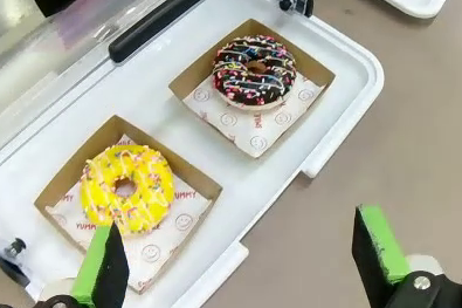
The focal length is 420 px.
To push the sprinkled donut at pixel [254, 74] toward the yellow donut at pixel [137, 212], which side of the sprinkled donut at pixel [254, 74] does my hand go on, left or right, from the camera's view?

right

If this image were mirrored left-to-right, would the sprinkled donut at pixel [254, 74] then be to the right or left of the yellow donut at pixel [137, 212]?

left

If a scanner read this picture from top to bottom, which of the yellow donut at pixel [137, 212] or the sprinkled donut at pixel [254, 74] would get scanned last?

the yellow donut

